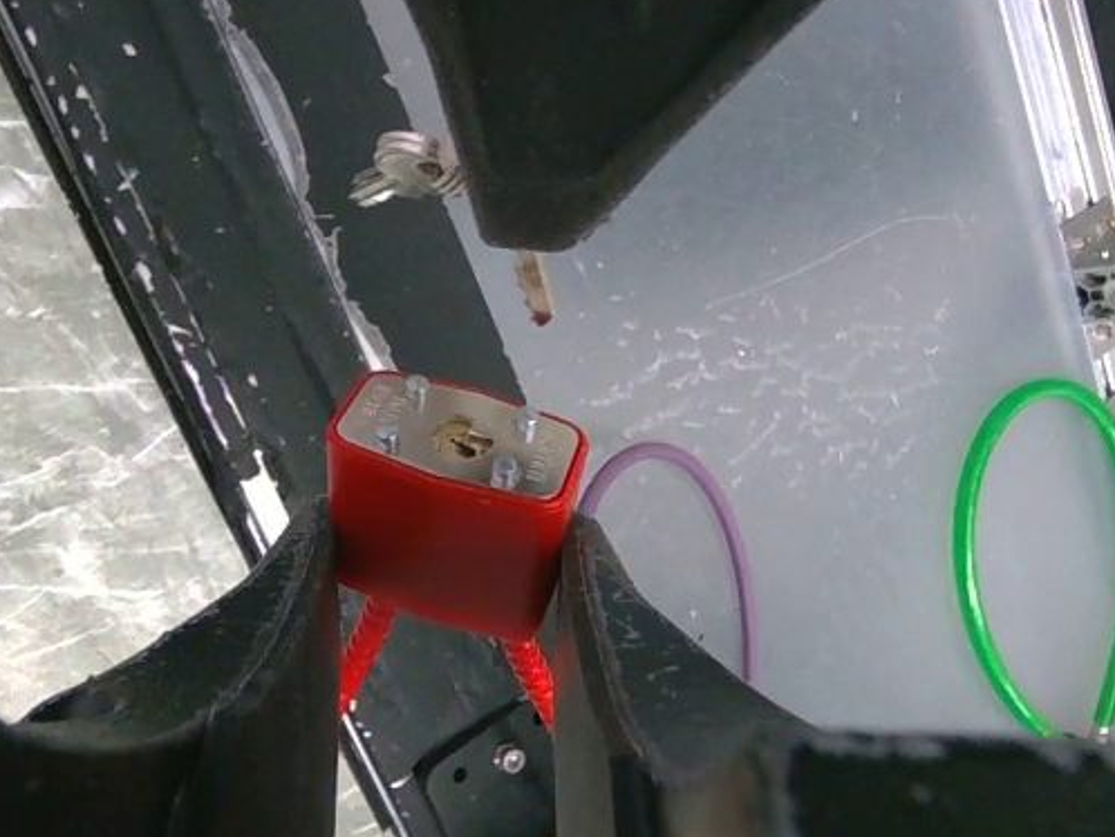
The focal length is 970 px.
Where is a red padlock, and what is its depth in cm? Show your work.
Position in the image: (457, 466)
Endpoints: (330, 473), (563, 534)
Size in the image = sqrt((563 - 330)^2 + (534 - 473)^2) = 241 px
Physical size: about 3.1 cm
Distance = focal length * physical size / size in the image = 970 * 3.1 / 241 = 12.5 cm
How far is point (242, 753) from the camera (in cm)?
6.6
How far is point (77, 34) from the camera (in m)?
0.316
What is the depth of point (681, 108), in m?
0.099
